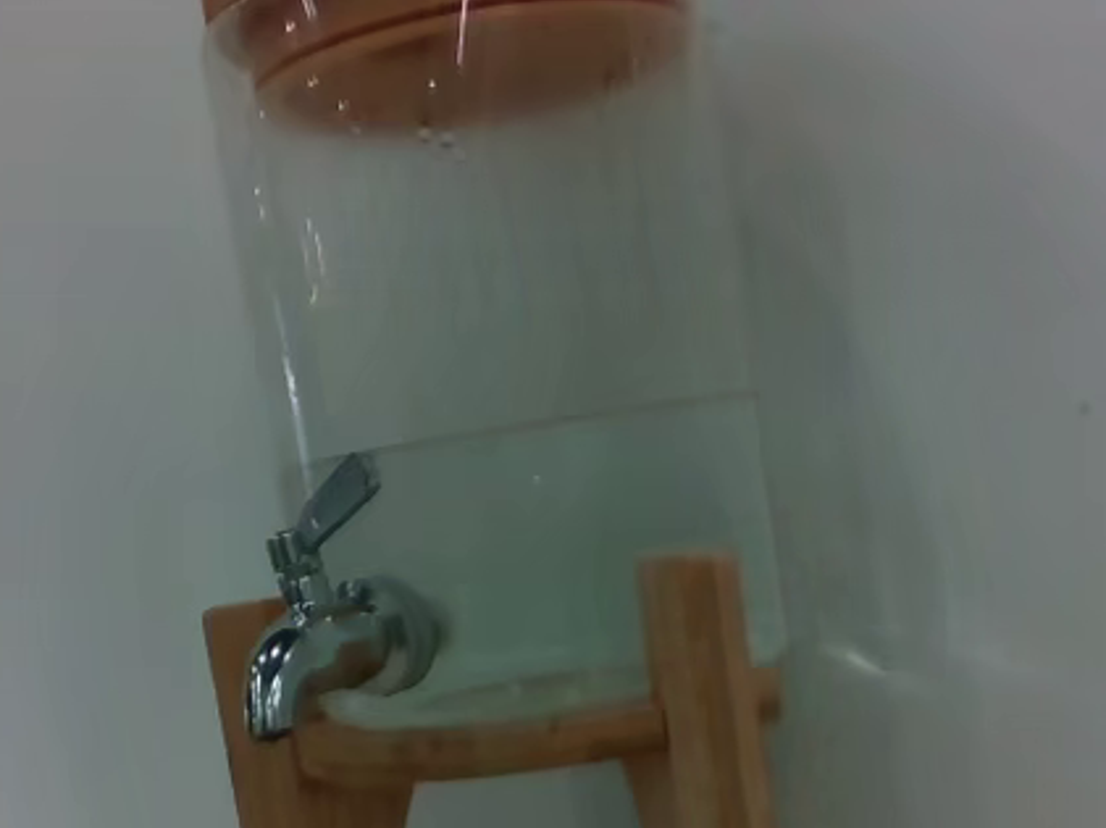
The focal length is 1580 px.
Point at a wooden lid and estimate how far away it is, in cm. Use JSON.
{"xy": [358, 61], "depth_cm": 42.9}
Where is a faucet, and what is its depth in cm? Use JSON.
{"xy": [363, 637], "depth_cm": 43.3}
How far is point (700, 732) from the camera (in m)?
0.414
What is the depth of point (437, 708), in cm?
44.8
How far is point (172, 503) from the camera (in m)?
0.728
